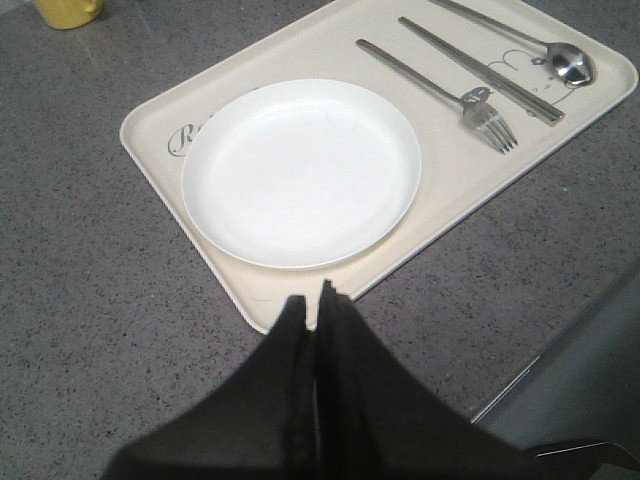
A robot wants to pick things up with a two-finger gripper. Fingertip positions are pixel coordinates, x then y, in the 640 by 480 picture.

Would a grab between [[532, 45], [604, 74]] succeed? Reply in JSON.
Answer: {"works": true}

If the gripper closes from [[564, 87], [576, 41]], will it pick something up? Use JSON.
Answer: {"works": true}

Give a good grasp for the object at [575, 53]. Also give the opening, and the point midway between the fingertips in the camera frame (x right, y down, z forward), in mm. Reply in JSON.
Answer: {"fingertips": [[526, 56], [610, 68]], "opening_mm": 68, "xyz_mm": [213, -134, 427]}

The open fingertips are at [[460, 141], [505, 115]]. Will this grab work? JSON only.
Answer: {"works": true}

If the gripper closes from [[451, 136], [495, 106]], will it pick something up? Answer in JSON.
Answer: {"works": true}

